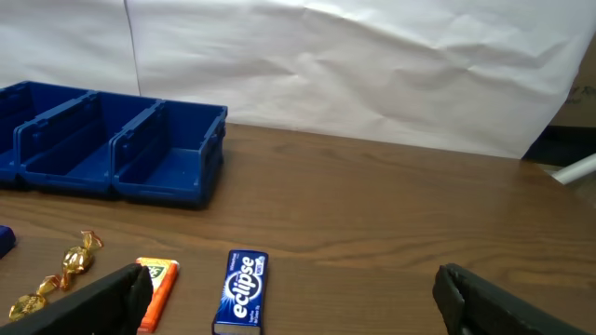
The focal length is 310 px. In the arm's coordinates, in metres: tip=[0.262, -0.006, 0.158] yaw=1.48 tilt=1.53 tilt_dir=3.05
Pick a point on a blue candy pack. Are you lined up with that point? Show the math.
Blue candy pack: at (241, 288)
Going straight down, the gripper lands: below the picture
Gap right in the picture ≈ -0.031 m
Gap up in the picture ≈ 0.100 m
Picture right, in the arm's axes = (cos(yaw), sin(yaw)) = (cos(1.48), sin(1.48)) = (0.091, 0.996)
Picture up, in the arm's axes = (-sin(yaw), cos(yaw)) = (-0.996, 0.091)
Move = gap right × picture right + gap up × picture up = -0.031 × (0.091, 0.996) + 0.100 × (-0.996, 0.091) = (-0.102, -0.022) m
Goal = tip + move = (0.262, -0.006) + (-0.102, -0.022) = (0.160, -0.028) m
Distance to move = √((-0.102)² + (-0.022)²) = 0.104 m
Lined up (within 0.02 m)? 0.104 ≥ 0.02, so no
